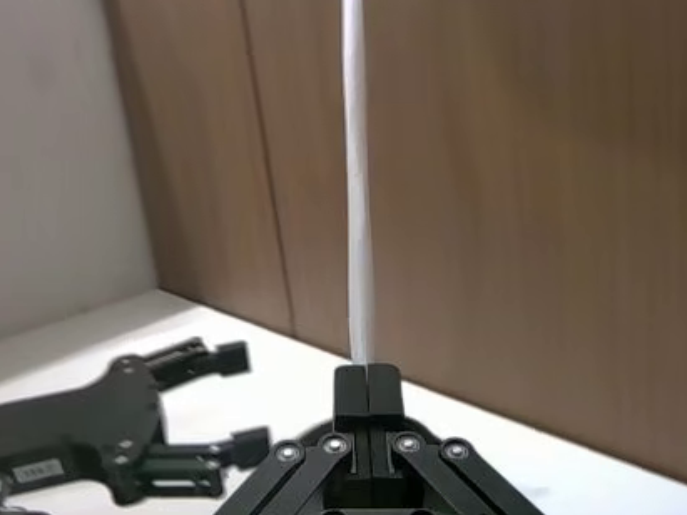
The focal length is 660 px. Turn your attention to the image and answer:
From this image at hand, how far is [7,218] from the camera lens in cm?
87.3

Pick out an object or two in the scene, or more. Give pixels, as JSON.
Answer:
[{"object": "straw", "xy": [360, 169]}]

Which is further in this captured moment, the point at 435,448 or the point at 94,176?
the point at 94,176

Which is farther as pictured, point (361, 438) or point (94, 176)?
point (94, 176)

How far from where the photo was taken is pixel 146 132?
31.26 inches

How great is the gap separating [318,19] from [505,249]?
0.764ft

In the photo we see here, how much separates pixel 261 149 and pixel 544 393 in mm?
335

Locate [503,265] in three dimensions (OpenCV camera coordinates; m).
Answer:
(0.113, 0.005, 0.468)

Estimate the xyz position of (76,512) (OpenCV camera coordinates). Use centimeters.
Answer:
(-19.0, 18.1, 46.3)

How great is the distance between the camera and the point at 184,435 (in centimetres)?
53.6

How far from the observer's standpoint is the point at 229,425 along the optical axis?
1.771 feet

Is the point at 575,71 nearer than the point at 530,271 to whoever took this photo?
Yes

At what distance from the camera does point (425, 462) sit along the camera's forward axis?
14.4 cm

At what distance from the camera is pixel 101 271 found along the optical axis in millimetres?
976

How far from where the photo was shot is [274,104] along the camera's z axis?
23.20 inches

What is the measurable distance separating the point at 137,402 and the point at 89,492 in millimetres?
183

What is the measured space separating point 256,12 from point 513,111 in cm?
26.3

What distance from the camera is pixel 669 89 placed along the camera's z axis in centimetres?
34.7
